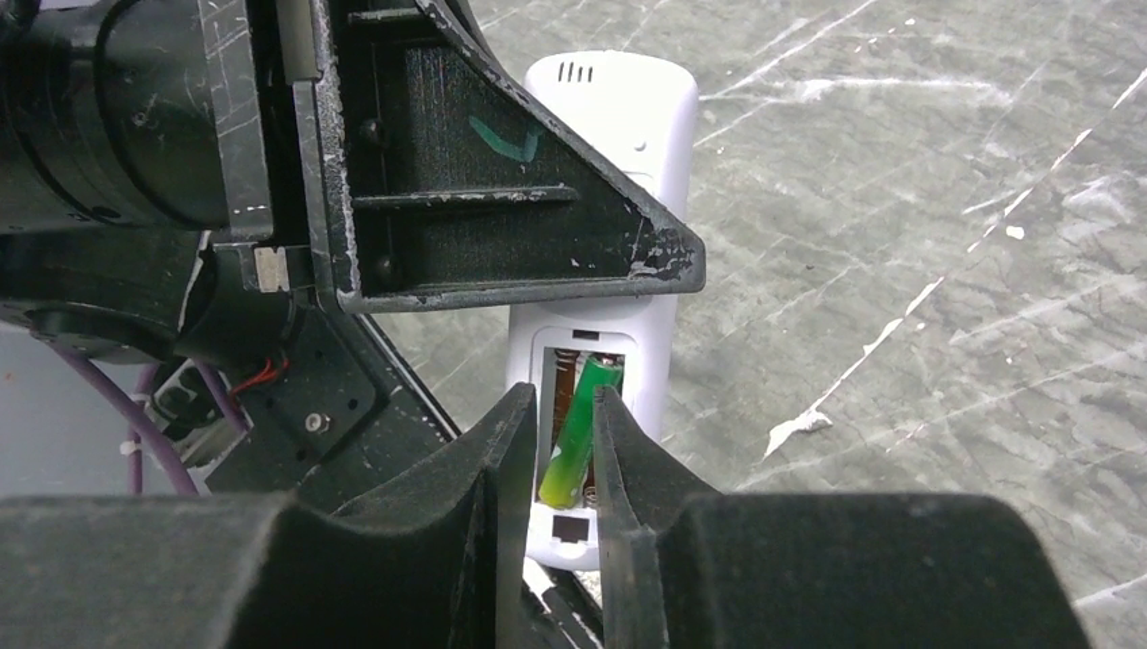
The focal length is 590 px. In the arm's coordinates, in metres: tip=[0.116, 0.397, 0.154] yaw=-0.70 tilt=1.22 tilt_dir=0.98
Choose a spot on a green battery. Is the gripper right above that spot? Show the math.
Green battery: at (559, 492)
Spot straight below the gripper: (572, 402)
Offset right in the picture ~ -0.008 m
Offset up in the picture ~ -0.023 m
Picture right, in the arm's axes = (cos(yaw), sin(yaw)) = (cos(-0.70), sin(-0.70)) = (0.765, -0.644)
Picture up, in the arm's axes = (-sin(yaw), cos(yaw)) = (0.644, 0.765)
Move = offset right * picture right + offset up * picture up = -0.008 * (0.765, -0.644) + (-0.023) * (0.644, 0.765) = (-0.021, -0.012) m
New position = tip + move = (0.116, 0.397) + (-0.021, -0.012) = (0.095, 0.385) m
Length of the move = sqrt((-0.021)**2 + (-0.012)**2) = 0.024 m
Lined up (within 0.02 m)? 0.024 >= 0.02, so no
